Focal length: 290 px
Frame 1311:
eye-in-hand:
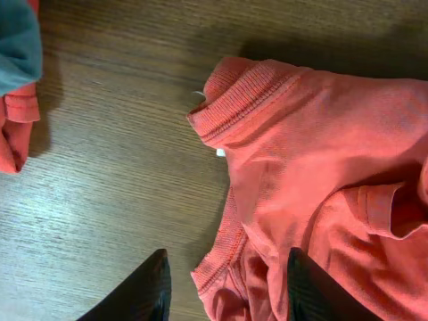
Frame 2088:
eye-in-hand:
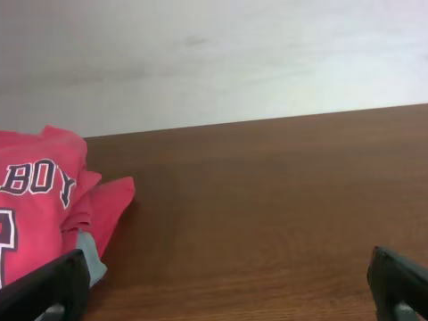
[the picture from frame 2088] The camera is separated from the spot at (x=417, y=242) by twenty-nine centimetres.
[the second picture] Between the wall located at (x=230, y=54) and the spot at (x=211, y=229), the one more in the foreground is the spot at (x=211, y=229).
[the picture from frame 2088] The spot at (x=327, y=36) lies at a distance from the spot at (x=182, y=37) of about twenty-seven centimetres.
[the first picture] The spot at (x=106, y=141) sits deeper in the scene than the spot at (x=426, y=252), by four centimetres.
